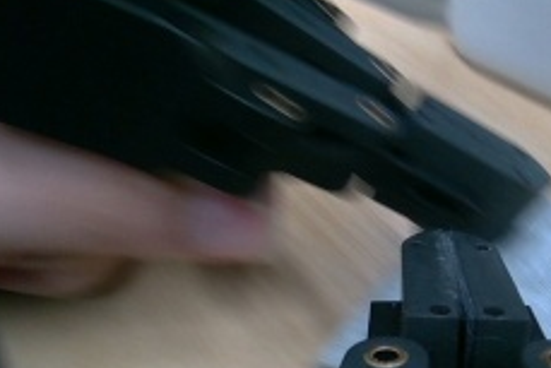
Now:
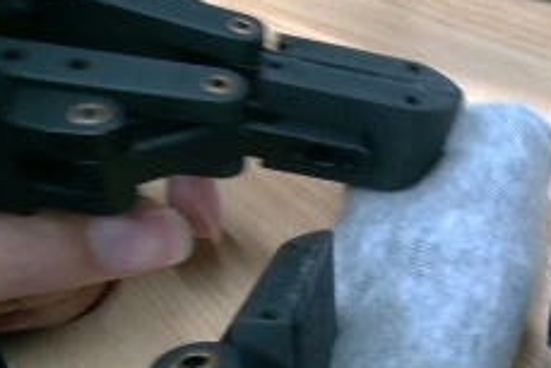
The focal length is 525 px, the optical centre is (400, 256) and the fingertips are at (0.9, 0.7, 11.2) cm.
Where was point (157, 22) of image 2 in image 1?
[316, 43]
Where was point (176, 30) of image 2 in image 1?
[329, 54]
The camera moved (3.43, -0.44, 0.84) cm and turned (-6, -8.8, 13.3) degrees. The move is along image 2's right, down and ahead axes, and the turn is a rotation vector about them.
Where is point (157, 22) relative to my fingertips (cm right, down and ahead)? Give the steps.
In image 1: (316, 43)
Lens distortion: small
With the camera's turn undone = (316, 43) rotated by (6, 8.8, -13.3) degrees = (340, -2)
Shift in x = 340 − 157 = 183 px
Pixels from centre = 340 − 400 = -60 px
Depth = (focal length × move right − pixels from centre × move ahead) / shift = (525 × 3.43 − (-60) × 0.84) / 183 = (1800.75 − (-50.4)) / 183 = 1851.15 / 183 = 10.1 cm
Right of the camera = (x − centre x) × depth / focal length = (157 − 400) × 10.1 / 525 = -4.7 cm
Down from the camera = (y − centre y) × depth / focal length = (22 − 256) × 10.1 / 525 = -4.5 cm
Offset = (right, down, depth) − fingertips = (-4.7, -4.5, 10.1) − (0.9, 0.7, 11.2) = (-5.6, -5.2, -1.1) cm
Between the fingers? no
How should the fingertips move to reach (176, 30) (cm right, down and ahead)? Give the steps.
In image 1: (329, 54)
Lens distortion: small
With the camera's turn undone = (329, 54) rotated by (6, 8.8, -13.3) degrees = (356, 6)
Shift in x = 356 − 176 = 180 px
Pixels from centre = 356 − 400 = -44 px
Depth = (focal length × move right − pixels from centre × move ahead) / shift = (525 × 3.43 − (-44) × 0.84) / 180 = (1800.75 − (-36.96)) / 180 = 1837.71 / 180 = 10.2 cm
Right of the camera = (x − centre x) × depth / focal length = (176 − 400) × 10.2 / 525 = -4.4 cm
Down from the camera = (y − centre y) × depth / focal length = (30 − 256) × 10.2 / 525 = -4.4 cm
Offset = (right, down, depth) − fingertips = (-4.4, -4.4, 10.2) − (0.9, 0.7, 11.2) = (-5.3, -5.1, -1.0) cm
Between the fingers? no
